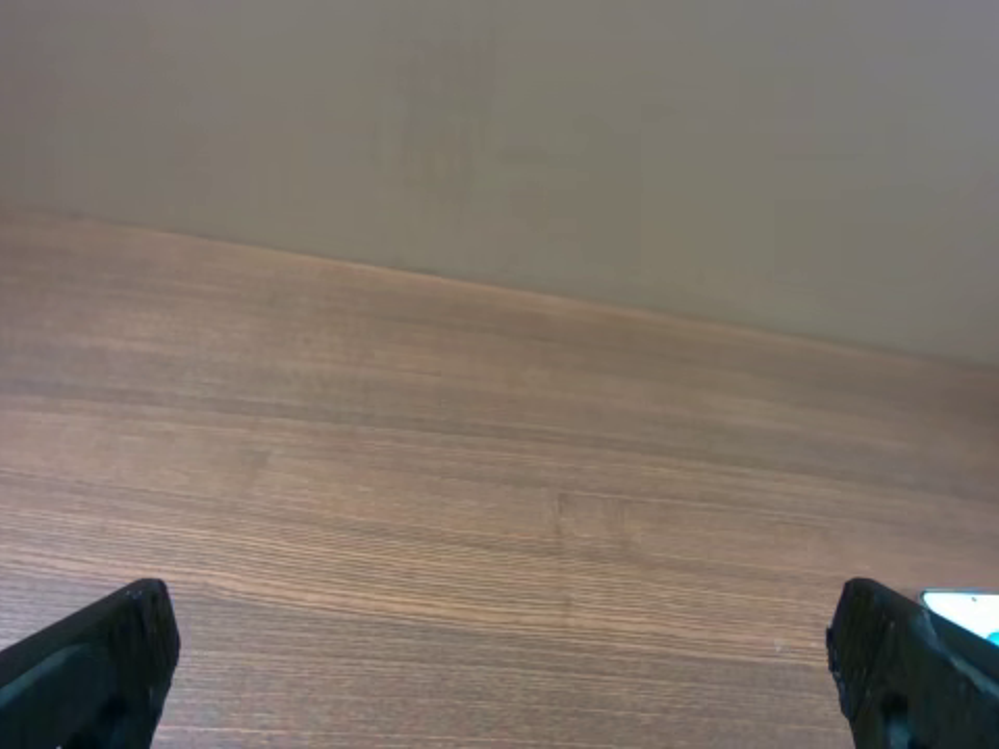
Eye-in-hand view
**Question:** Would the phone remain out ahead of the end effector after it moves 500 millimetres forward? True or false?
**Answer:** false

**Question:** hmm, the phone... left of my hand or right?
**Answer:** right

